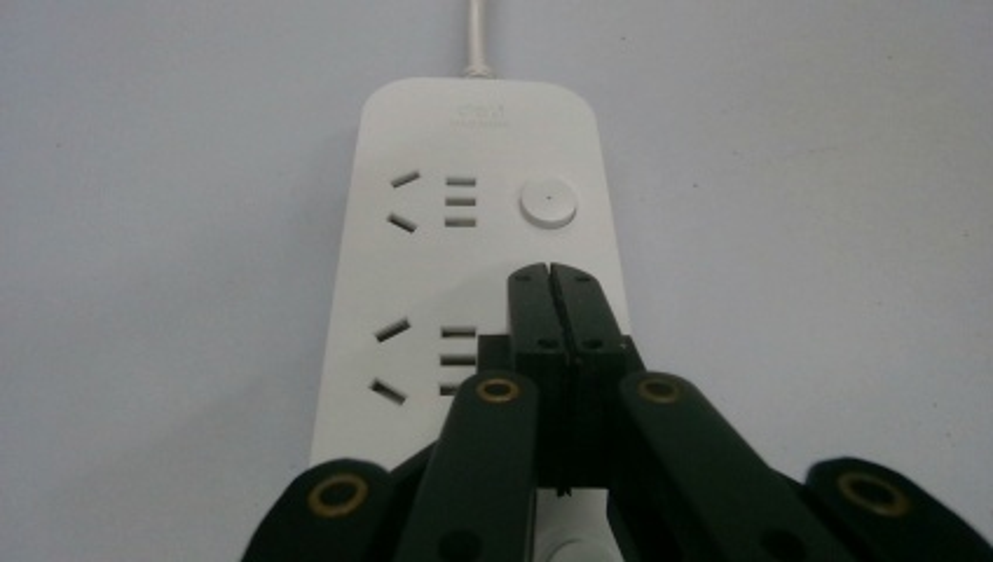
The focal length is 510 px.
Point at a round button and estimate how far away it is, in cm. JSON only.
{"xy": [546, 193], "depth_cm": 12.9}
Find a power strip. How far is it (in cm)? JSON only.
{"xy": [481, 200], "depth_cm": 12.9}
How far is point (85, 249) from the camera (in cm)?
15.0
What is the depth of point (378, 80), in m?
0.19
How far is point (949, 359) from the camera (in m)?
0.15
